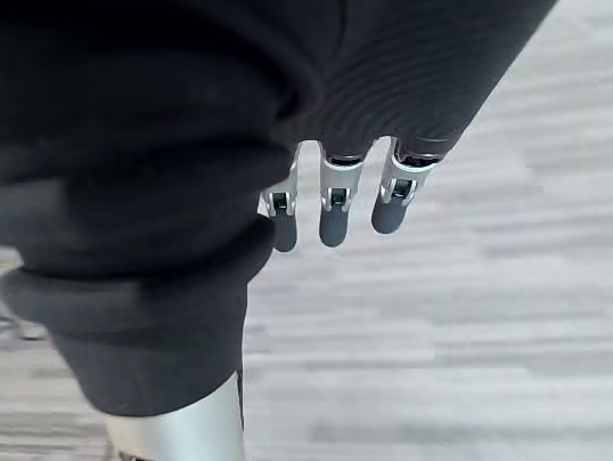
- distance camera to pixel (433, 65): 7 cm
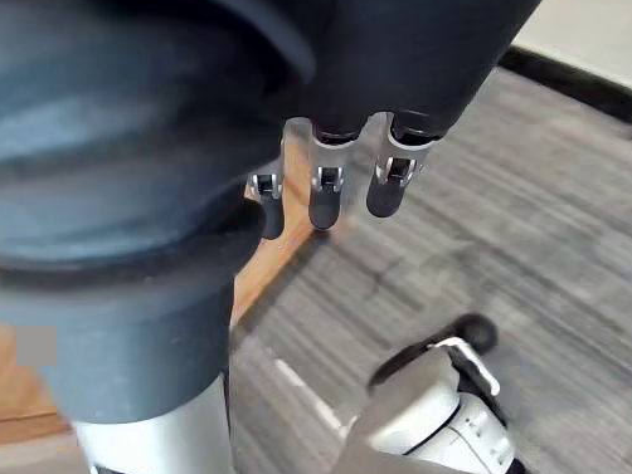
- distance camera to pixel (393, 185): 16 cm
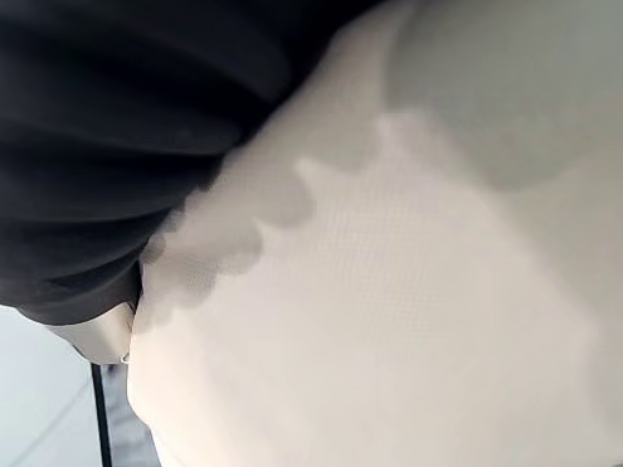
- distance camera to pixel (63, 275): 6 cm
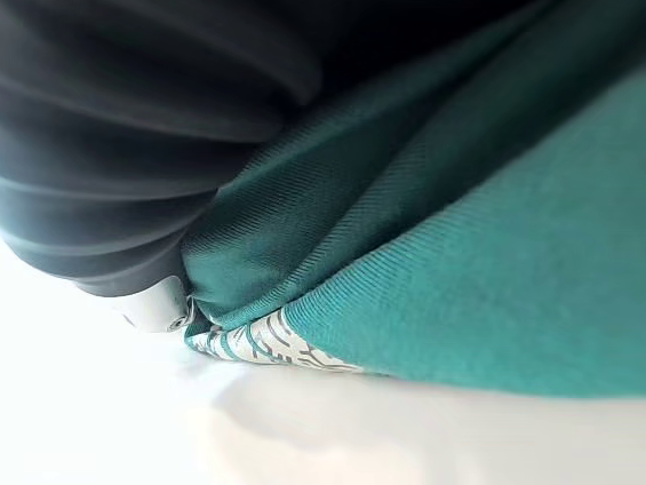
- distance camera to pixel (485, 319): 7 cm
